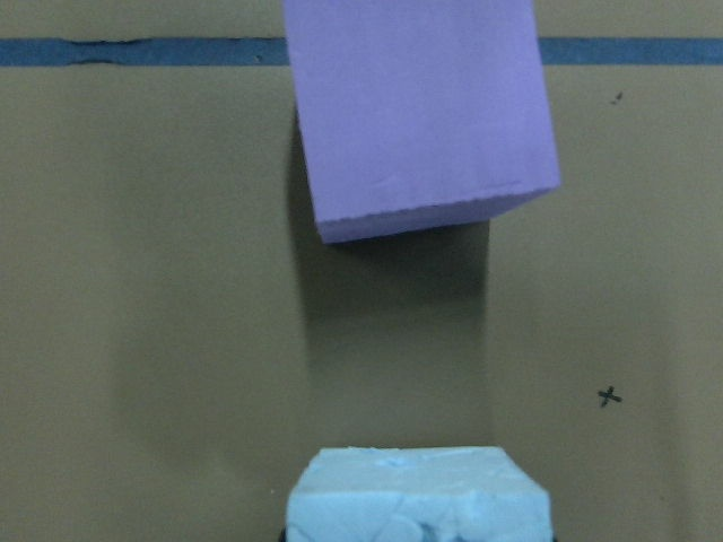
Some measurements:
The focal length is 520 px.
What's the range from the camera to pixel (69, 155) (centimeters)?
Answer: 17.9 cm from the camera.
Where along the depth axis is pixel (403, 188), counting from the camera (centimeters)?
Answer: Pixel (403, 188) sits about 12.4 cm away.
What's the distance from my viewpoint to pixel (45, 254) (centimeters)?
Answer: The camera is 17.8 cm from pixel (45, 254).
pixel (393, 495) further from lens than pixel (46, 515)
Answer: no
